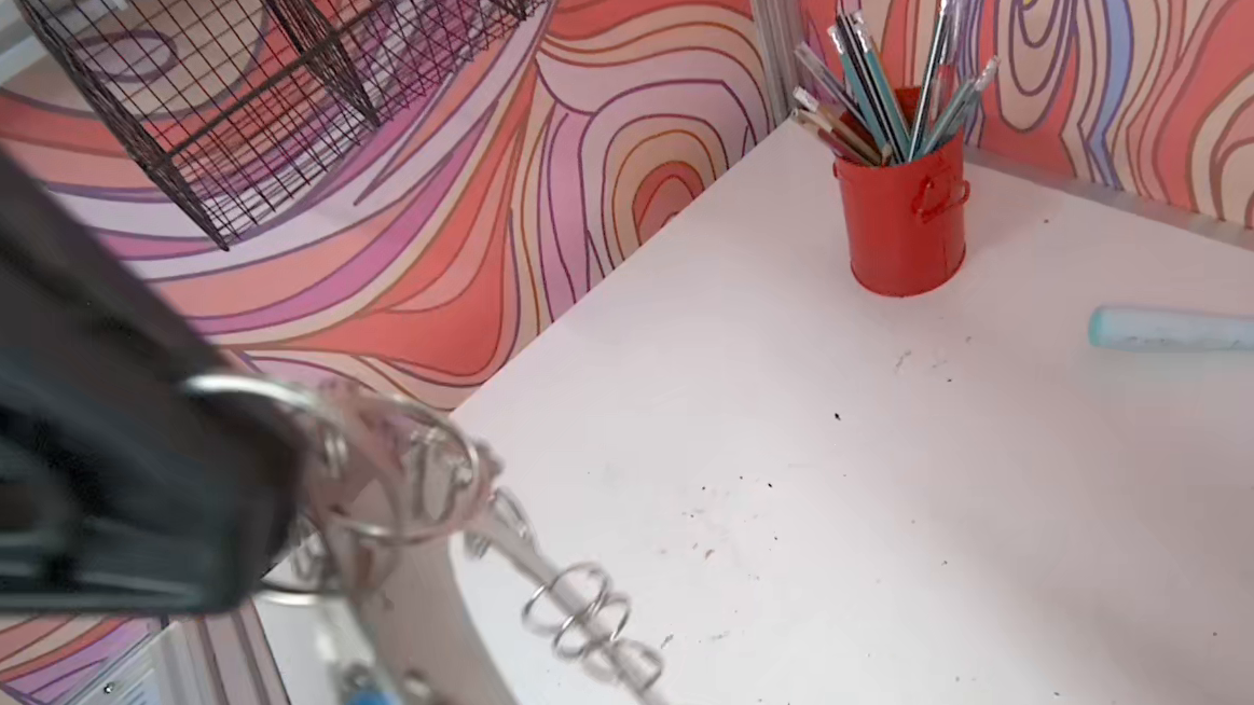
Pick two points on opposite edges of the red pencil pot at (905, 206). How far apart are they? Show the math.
True size ≈ 8.5 cm
Edge pixels: (847, 231), (963, 210)
Size in pixels = sqrt((963 - 847)^2 + (231 - 210)^2) = 118 px
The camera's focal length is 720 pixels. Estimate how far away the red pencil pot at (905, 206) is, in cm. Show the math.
Distance from the camera = focal length * true size / size in pixels = 720 * 8.5 / 118 = 51.9 cm
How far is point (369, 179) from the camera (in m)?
0.603
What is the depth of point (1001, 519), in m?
0.454
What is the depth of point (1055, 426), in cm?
47.9
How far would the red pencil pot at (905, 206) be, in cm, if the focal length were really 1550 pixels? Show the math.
Distance from the camera = focal length * true size / size in pixels = 1550 * 8.5 / 118 = 111.7 cm
